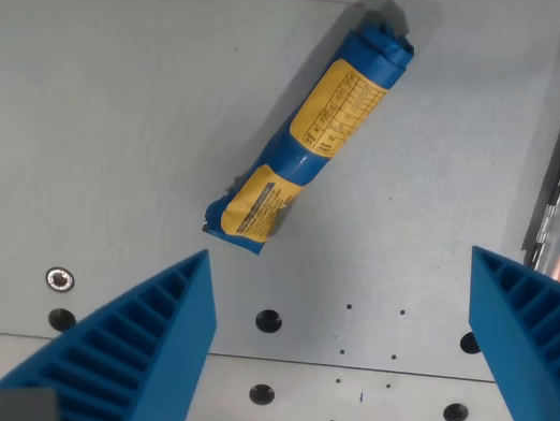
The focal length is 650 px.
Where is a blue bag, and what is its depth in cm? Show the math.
Location: (311, 135)
Edges: (225, 240), (395, 29)
Size in the image = √((395 − 225)² + (240 − 29)²) = 271 px
Physical size ≈ 15.1 cm
Distance from the camera = focal length × physical size ÷ size in the image = 650 × 15.1 ÷ 271 = 36.2 cm
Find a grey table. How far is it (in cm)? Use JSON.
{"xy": [129, 122], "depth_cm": 37.8}
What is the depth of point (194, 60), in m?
0.363
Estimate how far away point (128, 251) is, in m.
0.415
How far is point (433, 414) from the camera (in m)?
0.478
